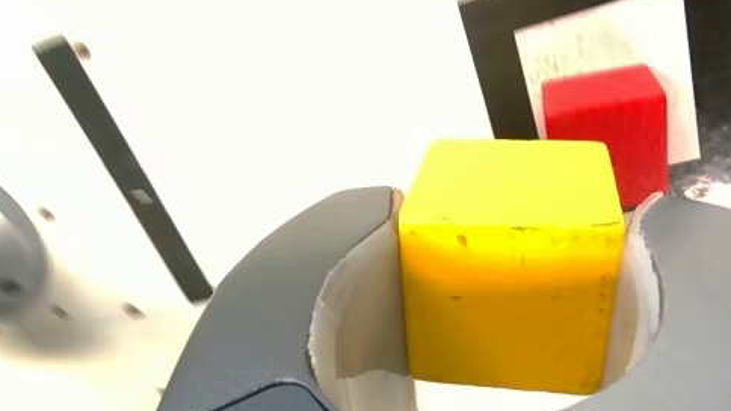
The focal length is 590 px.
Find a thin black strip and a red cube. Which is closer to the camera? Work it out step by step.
Thin black strip: at (59, 59), depth ~ 26.9 cm
Red cube: at (615, 108), depth ~ 20.1 cm
Comparison: 20.1 < 26.9
Answer: red cube
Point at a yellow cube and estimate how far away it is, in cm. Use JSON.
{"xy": [529, 299], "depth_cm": 10.4}
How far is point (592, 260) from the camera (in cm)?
9.8
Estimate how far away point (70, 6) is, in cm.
25.5
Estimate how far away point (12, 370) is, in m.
0.393
